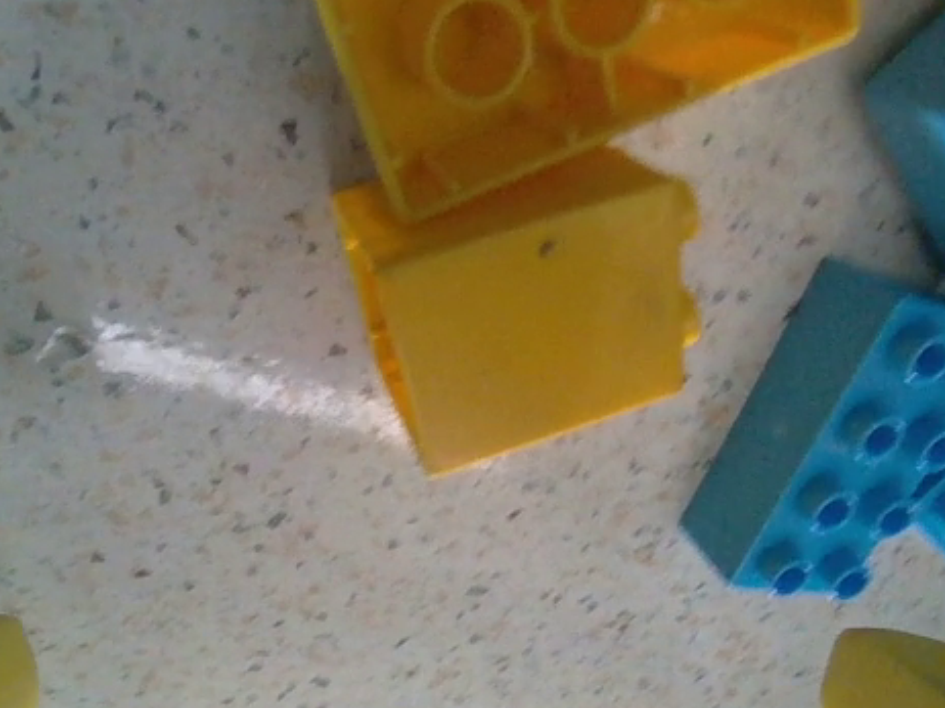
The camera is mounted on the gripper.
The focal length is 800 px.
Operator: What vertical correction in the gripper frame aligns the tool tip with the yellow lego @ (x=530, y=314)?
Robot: 3.5 cm up
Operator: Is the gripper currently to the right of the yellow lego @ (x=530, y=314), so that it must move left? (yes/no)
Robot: no
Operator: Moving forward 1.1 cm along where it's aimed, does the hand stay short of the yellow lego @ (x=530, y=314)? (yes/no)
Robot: yes
